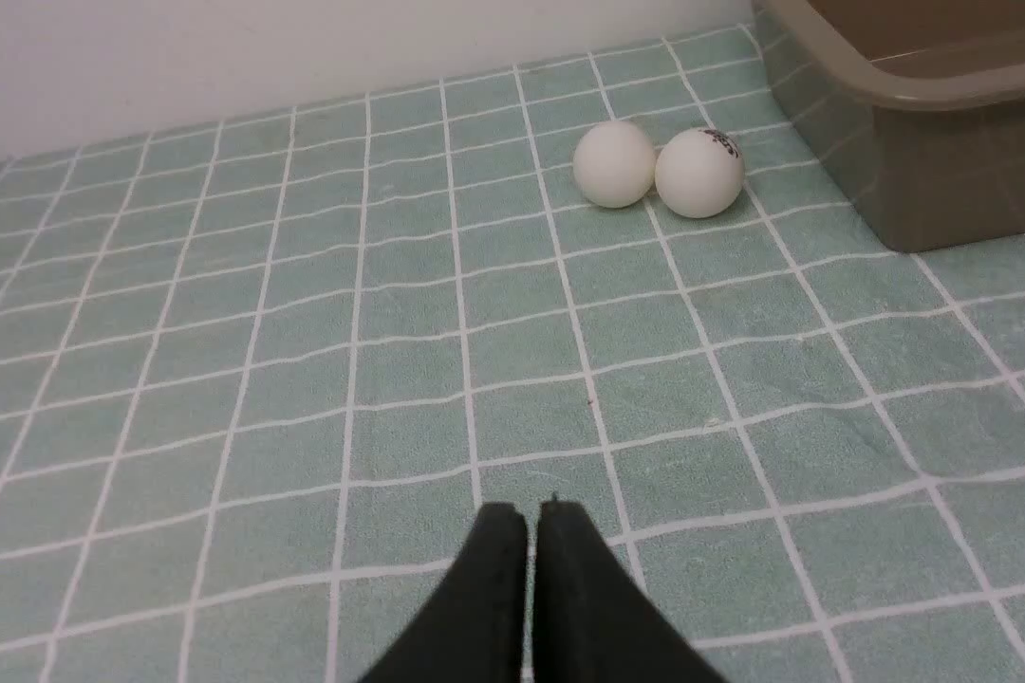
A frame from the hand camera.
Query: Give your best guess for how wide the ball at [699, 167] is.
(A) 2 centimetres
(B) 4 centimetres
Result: (B)
